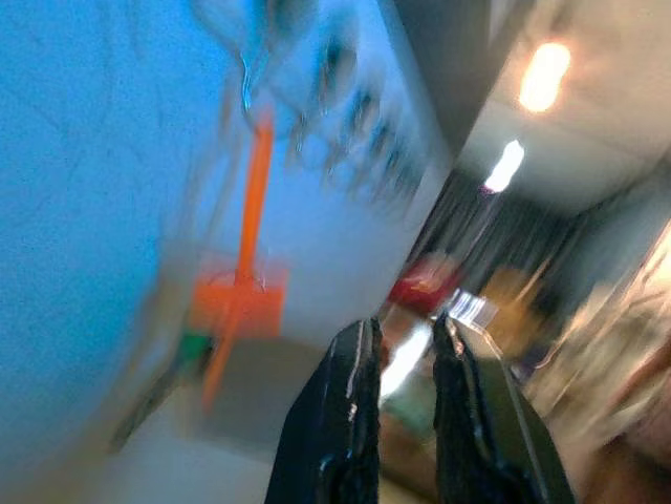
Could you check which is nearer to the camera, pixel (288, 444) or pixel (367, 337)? Pixel (288, 444)
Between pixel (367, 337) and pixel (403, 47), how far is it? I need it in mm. About 164 millimeters
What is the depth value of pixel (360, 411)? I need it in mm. About 80 millimeters
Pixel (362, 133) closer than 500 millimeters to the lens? Yes
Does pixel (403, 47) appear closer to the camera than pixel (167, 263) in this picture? No
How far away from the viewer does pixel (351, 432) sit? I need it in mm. About 75 millimeters
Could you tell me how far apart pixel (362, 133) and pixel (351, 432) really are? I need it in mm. About 179 millimeters
